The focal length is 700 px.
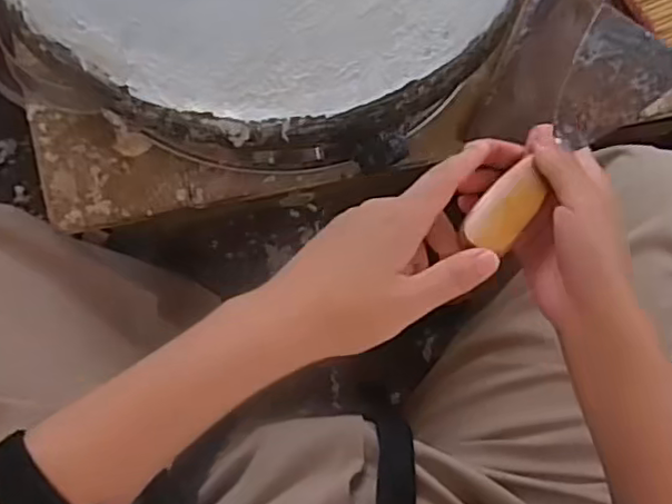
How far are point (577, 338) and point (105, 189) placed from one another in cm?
38.7

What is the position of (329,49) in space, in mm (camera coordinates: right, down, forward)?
(-2, -129, 449)

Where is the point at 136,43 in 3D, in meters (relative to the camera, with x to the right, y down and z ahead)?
(-0.120, -0.128, 0.441)

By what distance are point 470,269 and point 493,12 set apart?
0.21m

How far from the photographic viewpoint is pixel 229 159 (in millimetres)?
550

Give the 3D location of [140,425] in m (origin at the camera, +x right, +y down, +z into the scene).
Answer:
(-0.086, 0.078, 0.323)

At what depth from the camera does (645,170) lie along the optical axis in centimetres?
56.4

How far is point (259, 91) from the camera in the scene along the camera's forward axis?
44.1 centimetres

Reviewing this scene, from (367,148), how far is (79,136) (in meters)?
0.24

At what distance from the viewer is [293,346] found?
13.14 inches

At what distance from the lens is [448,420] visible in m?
0.54

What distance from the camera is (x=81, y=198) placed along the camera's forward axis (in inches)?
22.59

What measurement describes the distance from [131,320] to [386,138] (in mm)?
286

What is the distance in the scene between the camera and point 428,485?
0.46m

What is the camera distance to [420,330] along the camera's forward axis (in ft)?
3.30

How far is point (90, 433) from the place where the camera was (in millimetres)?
316

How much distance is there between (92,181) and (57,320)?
12.2 centimetres
